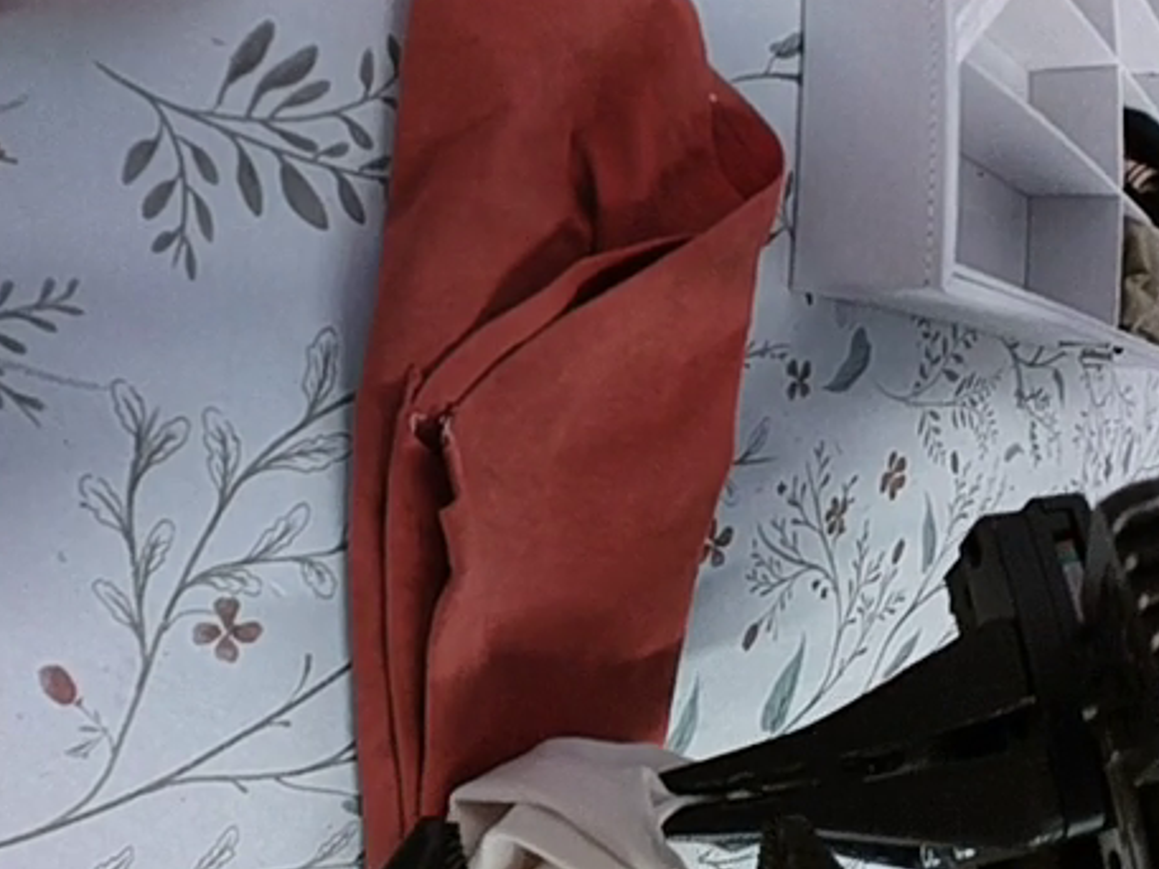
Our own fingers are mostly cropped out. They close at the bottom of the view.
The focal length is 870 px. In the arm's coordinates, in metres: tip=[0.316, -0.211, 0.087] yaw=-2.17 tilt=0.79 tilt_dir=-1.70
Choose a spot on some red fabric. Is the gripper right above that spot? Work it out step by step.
Red fabric: pixel (585, 186)
Going straight down, the gripper lands at: (319, 651)
Error right in the picture ≈ 0.056 m
Error up in the picture ≈ 0.089 m
Picture right, in the arm's axes = (cos(yaw), sin(yaw)) = (cos(-2.17), sin(-2.17)) = (-0.564, -0.826)
Picture up, in the arm's axes = (-sin(yaw), cos(yaw)) = (0.826, -0.564)
Move = error right × picture right + error up × picture up = 0.056 × (-0.564, -0.826) + 0.089 × (0.826, -0.564) = (0.042, -0.096) m
Target = tip + move = (0.316, -0.211) + (0.042, -0.096) = (0.358, -0.307) m
Distance to move = √(0.042² + (-0.096)²) = 0.105 m
Lined up (within 0.02 m)? 0.105 ≥ 0.02, so no
